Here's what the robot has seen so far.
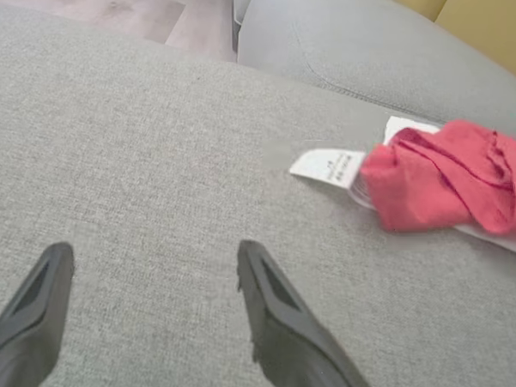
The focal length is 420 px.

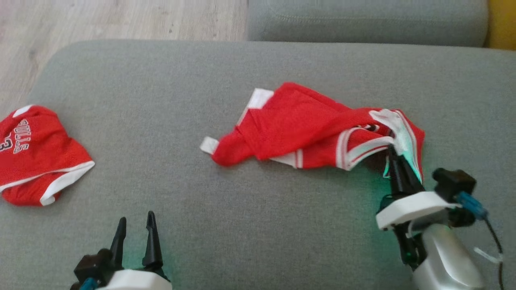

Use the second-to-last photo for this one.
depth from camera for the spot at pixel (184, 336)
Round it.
about 15 cm
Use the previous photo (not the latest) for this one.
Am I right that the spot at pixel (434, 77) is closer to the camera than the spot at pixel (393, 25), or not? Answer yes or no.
yes
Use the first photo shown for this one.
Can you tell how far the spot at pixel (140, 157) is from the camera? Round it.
about 22 cm
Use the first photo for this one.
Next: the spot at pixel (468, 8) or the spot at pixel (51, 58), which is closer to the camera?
the spot at pixel (51, 58)
